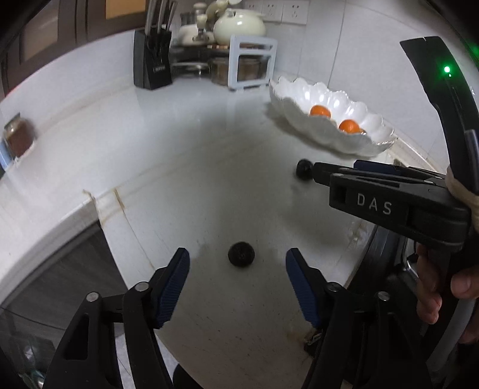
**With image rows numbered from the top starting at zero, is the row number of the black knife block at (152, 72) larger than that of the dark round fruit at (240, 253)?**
no

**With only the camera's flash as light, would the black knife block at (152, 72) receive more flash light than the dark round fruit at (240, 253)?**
no

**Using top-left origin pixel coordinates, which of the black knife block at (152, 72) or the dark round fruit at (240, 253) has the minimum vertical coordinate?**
the black knife block

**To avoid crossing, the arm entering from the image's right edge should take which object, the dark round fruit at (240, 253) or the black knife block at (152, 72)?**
the dark round fruit

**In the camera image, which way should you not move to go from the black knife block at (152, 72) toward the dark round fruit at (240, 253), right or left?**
left

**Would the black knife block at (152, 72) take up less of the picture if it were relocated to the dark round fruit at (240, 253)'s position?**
no

